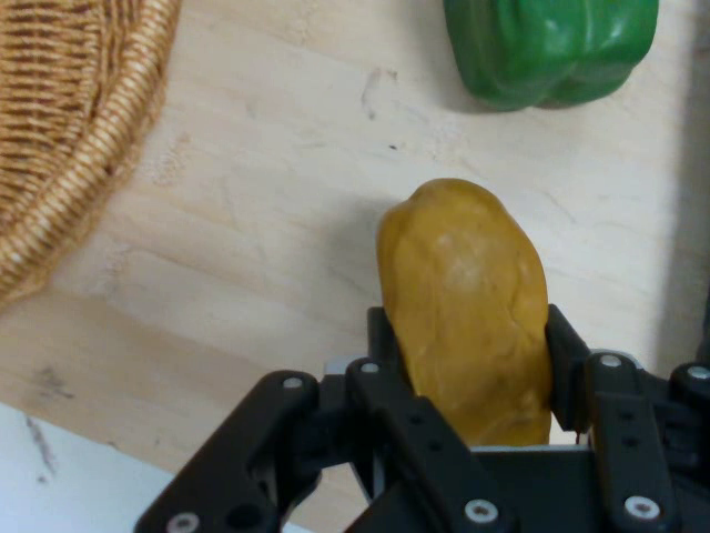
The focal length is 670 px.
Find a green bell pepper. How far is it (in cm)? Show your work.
Position in the image: (548, 48)
Edges: (455, 55), (645, 55)
Apparent size = 645 - 455 = 190 px
Real size ~ 6.7 cm
Distance = focal length * real size / apparent size = 670 * 6.7 / 190 = 23.6 cm
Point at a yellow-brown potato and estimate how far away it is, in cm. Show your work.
Position in the image: (466, 307)
Edges: (389, 320), (547, 306)
Apparent size = sqrt((547 - 389)**2 + (320 - 306)**2) = 159 px
Real size ~ 4.2 cm
Distance = focal length * real size / apparent size = 670 * 4.2 / 159 = 17.7 cm
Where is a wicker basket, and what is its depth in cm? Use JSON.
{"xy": [68, 123], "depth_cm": 25.1}
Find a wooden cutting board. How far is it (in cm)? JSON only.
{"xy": [254, 221], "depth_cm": 25.9}
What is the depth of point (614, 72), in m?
0.239
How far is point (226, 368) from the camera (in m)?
0.252
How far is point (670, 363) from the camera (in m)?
0.255
